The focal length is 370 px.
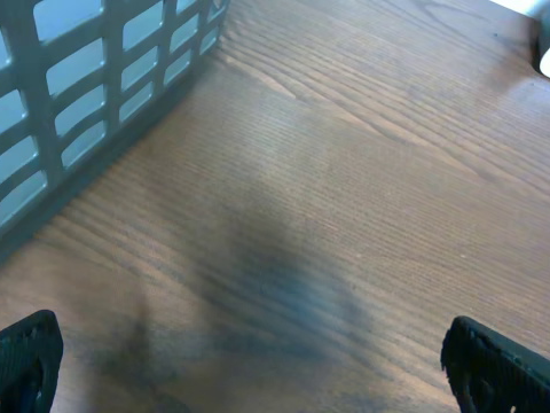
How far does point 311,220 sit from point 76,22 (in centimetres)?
16.1

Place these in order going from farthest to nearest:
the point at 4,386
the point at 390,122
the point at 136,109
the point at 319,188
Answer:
the point at 390,122 → the point at 319,188 → the point at 136,109 → the point at 4,386

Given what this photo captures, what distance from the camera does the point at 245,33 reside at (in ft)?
1.05

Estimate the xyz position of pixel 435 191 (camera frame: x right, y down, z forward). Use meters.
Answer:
(0.119, -0.011, 0.281)

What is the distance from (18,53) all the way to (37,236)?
0.367 ft

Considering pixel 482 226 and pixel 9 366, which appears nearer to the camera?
pixel 9 366

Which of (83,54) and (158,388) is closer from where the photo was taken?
(83,54)

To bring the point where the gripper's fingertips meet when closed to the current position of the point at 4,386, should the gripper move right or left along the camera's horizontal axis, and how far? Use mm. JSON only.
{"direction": "left", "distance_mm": 44}

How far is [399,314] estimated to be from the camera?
21.8 cm

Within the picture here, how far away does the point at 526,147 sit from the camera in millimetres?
342

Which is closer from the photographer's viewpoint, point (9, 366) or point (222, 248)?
point (9, 366)

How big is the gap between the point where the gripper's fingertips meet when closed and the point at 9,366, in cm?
5.3

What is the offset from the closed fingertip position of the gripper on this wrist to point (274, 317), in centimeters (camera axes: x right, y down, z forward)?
(0.4, 2.5, 10.2)

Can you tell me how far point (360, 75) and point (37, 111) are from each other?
0.900ft

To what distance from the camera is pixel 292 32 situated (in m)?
0.34

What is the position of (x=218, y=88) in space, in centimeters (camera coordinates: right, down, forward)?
(-4.3, -8.7, 27.5)

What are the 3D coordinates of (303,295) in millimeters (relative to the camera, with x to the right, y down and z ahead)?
(15, 49, 208)

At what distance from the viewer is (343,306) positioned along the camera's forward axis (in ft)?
0.69

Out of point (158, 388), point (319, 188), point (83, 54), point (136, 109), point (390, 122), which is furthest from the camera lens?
point (390, 122)

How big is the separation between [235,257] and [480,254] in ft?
0.56

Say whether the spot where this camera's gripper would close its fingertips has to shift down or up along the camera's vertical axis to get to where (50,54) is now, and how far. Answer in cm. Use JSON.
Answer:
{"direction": "up", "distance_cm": 8.2}

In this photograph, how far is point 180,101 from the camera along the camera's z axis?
25.8cm

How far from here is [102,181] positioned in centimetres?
21.0

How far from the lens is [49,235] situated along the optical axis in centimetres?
18.6

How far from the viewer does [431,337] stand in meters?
0.22

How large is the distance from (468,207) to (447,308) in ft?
0.29
